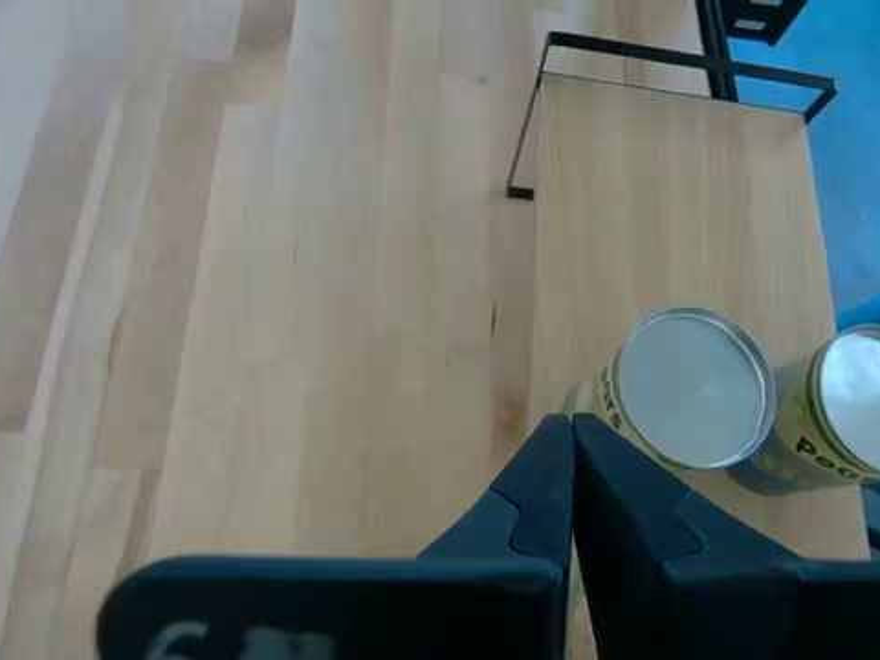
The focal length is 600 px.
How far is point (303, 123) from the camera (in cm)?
53.3
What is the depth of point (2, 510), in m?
0.395
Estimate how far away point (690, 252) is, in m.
0.378
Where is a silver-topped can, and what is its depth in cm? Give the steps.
Position in the image: (868, 422)
Endpoints: (833, 339), (851, 485)
Size in the image = sqrt((851 - 833)^2 + (485 - 339)^2) = 147 px
Physical size: about 6.5 cm
Distance = focal length * physical size / size in the image = 600 * 6.5 / 147 = 26.5 cm
